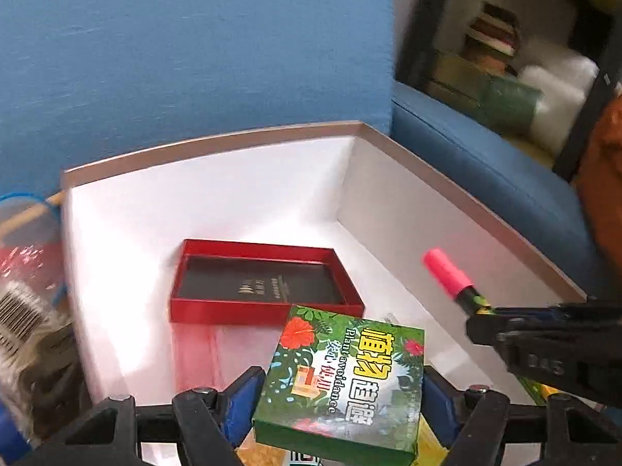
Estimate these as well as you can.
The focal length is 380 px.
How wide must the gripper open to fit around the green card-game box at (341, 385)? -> 5.7 centimeters
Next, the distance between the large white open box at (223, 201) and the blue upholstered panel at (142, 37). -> 15.6 centimeters
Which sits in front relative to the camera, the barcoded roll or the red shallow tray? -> the barcoded roll
